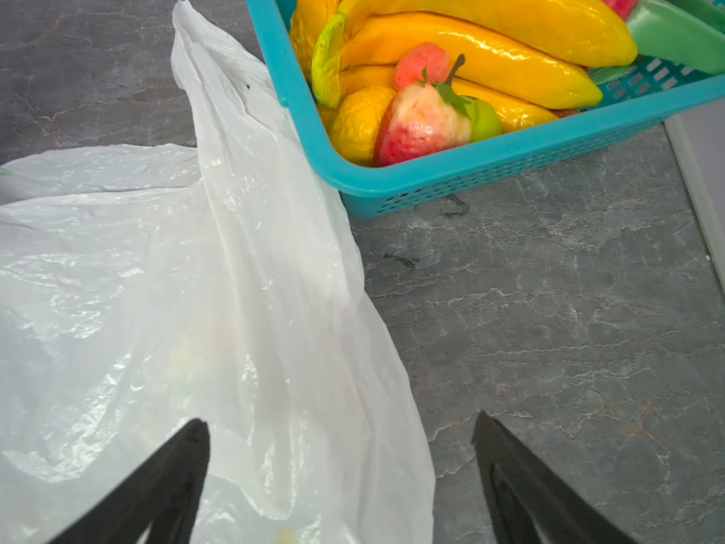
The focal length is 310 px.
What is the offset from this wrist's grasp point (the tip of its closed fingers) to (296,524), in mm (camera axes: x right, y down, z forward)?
(-32, 91, 85)

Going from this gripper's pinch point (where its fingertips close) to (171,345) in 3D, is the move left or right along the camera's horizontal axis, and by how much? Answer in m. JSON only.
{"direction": "left", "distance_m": 0.126}

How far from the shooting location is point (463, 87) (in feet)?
0.821

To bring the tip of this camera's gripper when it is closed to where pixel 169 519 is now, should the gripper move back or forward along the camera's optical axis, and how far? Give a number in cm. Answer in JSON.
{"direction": "back", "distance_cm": 1.9}

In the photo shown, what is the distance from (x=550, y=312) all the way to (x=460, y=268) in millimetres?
75

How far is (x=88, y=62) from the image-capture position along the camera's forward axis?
26.7 centimetres

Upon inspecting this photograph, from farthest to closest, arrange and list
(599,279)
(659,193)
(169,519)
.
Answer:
(659,193) → (599,279) → (169,519)

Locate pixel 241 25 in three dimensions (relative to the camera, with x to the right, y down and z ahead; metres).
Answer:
(-0.127, -0.241, 0.302)

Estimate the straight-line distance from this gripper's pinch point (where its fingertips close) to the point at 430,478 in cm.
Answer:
13.5

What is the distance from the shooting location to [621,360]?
9.72 inches

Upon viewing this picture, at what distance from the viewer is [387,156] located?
188 mm

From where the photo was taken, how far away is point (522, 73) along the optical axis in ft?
0.772

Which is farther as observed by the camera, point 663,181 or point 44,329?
point 663,181

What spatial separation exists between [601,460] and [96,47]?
533mm

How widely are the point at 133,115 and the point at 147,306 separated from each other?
0.553 feet

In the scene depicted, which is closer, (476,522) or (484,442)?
(484,442)

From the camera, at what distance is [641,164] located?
30.8 cm

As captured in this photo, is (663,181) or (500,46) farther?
(663,181)

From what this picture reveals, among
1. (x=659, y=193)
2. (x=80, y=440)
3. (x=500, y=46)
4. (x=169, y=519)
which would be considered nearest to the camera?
(x=169, y=519)

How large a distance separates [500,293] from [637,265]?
127 millimetres

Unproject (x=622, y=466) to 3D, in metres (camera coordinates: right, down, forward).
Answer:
(0.175, 0.123, 0.223)

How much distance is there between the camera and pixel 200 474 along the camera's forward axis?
0.088m

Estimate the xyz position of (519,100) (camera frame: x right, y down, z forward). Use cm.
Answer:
(12.5, -12.8, 24.9)

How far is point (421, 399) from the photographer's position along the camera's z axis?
0.716 feet

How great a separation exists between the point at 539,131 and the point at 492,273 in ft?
0.379

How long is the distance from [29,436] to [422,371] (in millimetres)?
257

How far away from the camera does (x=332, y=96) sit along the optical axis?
0.636ft
